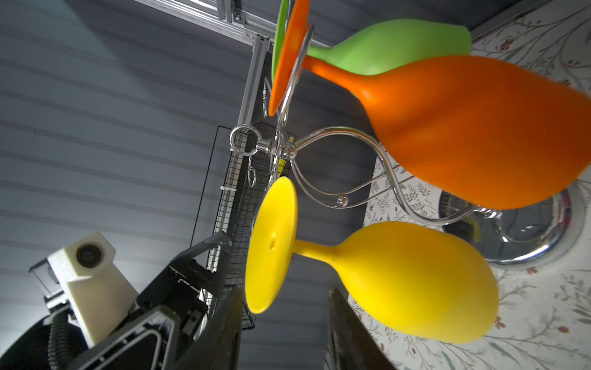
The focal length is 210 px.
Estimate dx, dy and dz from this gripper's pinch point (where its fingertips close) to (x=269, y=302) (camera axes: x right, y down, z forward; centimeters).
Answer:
(-0.7, 0.9, 1.4)

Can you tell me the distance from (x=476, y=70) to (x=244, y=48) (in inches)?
20.68

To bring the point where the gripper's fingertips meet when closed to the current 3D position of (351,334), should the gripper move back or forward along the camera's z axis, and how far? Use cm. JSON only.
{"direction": "back", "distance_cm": 2.8}

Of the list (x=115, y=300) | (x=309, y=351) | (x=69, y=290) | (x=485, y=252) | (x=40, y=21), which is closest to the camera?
(x=69, y=290)

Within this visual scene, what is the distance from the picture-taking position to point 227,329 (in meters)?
0.068

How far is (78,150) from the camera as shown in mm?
457

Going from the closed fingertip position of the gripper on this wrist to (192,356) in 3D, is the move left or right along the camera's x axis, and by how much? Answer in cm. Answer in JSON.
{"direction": "left", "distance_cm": 2.5}

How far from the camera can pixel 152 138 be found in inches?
19.26

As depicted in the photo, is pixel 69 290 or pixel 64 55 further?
pixel 64 55

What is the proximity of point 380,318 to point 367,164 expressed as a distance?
0.533 m

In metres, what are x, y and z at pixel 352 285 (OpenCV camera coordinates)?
(0.044, 0.064, 0.134)

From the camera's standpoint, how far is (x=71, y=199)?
1.500ft

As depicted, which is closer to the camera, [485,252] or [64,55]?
[485,252]

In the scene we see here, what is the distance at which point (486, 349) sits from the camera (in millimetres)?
270

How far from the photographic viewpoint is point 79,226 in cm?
46.2

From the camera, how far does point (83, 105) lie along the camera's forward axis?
1.499ft

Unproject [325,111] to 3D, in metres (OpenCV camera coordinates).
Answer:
(0.113, -0.182, 0.581)

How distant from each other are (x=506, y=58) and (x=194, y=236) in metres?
0.670

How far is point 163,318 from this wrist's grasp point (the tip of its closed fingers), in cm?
8.4

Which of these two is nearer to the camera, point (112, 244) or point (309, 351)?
point (112, 244)

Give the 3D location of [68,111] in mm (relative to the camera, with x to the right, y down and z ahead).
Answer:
(-470, -141, 451)

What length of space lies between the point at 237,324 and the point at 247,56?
579 millimetres

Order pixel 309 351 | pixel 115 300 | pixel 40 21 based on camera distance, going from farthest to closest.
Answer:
pixel 309 351
pixel 40 21
pixel 115 300

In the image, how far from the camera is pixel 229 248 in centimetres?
22.2

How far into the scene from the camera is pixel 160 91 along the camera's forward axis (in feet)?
1.608

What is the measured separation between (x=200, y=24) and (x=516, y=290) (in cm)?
73.0

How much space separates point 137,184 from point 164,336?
45.5 cm
